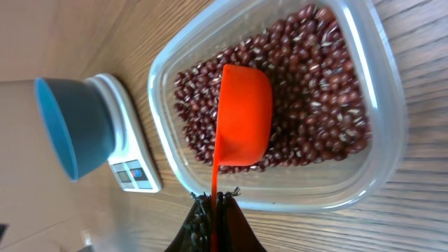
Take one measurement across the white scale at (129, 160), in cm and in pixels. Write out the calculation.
True span ≈ 21.4 cm
Edge pixels: (99, 74), (141, 192)
Span in pixels = √((141 - 99)² + (192 - 74)²) = 125 px
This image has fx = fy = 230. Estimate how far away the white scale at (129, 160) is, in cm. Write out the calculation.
Depth = focal length · true span / span in pixels = 230 · 21.4 / 125 = 39.4 cm
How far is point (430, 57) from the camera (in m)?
0.120
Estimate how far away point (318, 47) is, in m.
0.121
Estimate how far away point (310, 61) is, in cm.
12.7
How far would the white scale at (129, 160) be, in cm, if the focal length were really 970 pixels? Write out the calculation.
Depth = focal length · true span / span in pixels = 970 · 21.4 / 125 = 166.1 cm
